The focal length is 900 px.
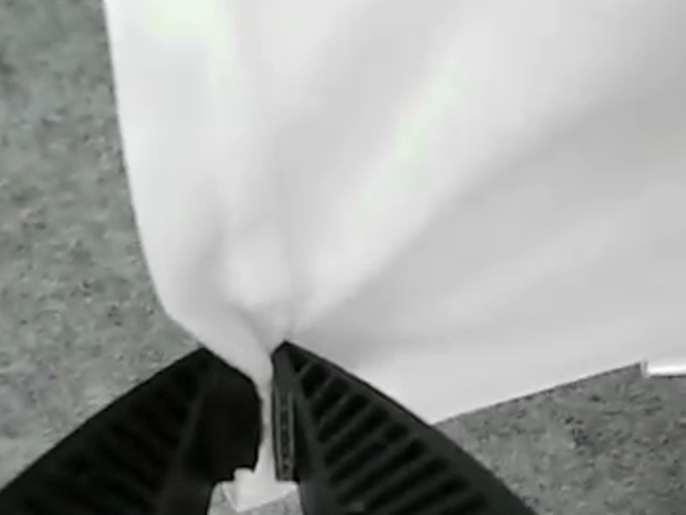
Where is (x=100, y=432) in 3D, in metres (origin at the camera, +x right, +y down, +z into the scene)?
(-0.027, 0.019, 0.102)

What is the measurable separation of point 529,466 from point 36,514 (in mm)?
124

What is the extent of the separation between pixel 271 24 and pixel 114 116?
29 mm

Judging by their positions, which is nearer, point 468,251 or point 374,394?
point 374,394

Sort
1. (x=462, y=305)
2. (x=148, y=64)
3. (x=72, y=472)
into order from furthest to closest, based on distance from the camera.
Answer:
(x=462, y=305), (x=148, y=64), (x=72, y=472)

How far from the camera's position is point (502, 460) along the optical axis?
190 mm

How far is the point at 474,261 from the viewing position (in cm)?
14.0

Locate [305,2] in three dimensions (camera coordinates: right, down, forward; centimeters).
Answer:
(-0.5, -3.2, 11.3)

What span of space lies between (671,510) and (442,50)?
13.4 centimetres

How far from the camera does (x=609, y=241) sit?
14.2cm

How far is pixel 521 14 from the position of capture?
11.8cm

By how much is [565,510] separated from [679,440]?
0.03m

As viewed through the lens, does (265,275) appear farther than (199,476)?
Yes

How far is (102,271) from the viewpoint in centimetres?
14.6

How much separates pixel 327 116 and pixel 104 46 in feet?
0.10

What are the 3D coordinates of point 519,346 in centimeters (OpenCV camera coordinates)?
(2.9, 1.5, 15.4)

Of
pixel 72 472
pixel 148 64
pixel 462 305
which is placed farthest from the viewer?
pixel 462 305

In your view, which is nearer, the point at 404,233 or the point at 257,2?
the point at 257,2

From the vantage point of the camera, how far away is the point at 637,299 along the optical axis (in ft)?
0.49

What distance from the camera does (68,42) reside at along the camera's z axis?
120 mm

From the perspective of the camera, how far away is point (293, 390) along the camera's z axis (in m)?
0.12

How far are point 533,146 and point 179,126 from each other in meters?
0.05

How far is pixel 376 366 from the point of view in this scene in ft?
0.49
